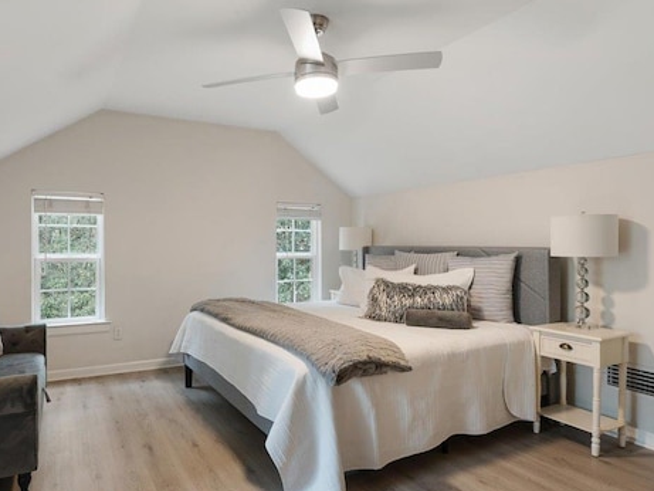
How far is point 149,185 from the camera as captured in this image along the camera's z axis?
4.43 meters

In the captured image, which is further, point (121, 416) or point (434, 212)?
point (434, 212)

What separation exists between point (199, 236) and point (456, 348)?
9.67ft

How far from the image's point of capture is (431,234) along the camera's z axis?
4.68 m

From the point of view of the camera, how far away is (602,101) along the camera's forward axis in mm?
2939

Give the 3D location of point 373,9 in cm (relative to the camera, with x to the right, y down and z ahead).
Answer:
(25, -129, 252)

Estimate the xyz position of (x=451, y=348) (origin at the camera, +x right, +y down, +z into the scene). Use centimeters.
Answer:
(73, 61, 278)

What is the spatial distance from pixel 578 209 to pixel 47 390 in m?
4.49

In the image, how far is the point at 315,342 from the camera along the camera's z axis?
2.41 m

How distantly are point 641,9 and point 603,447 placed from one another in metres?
2.52

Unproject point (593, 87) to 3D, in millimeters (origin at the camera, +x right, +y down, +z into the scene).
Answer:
(1580, -947, 2883)

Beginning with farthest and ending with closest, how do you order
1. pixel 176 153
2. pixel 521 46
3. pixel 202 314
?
pixel 176 153 > pixel 202 314 > pixel 521 46

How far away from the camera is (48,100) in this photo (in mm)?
2901

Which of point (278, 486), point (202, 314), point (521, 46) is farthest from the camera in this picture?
point (202, 314)

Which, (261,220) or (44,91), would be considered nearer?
(44,91)

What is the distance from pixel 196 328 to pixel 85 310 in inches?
55.9

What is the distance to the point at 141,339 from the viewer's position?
436cm

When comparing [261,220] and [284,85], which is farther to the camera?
[261,220]

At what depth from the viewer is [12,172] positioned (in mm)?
3797

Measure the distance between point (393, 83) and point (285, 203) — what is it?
6.91ft

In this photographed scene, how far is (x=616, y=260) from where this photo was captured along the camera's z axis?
3.24 m

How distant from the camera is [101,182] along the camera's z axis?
4178 mm

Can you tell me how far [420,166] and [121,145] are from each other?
295cm
